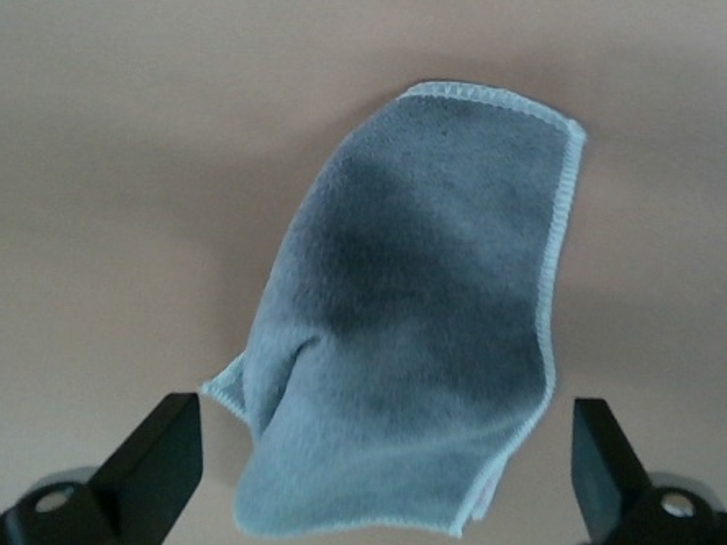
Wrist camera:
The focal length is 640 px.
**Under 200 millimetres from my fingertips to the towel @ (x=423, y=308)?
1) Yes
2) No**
1

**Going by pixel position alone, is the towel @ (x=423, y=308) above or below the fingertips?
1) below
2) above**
2

